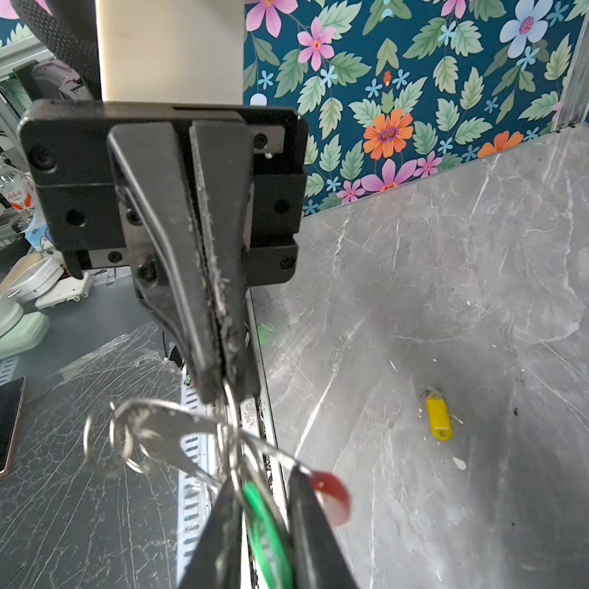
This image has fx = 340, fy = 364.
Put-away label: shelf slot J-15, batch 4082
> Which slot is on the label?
Slot J-15
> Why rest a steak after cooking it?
To keep its juices in
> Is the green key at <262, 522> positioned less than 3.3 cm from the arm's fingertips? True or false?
True.
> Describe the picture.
A black gripper holds a bunch of metal rings and coloured tags above grey marble-patterned surfaces, with a floral wall covering behind.
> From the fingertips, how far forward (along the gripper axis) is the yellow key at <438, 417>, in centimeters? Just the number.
22.6
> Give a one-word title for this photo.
Keys
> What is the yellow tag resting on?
The yellow tag is on the grey marble-patterned surface.
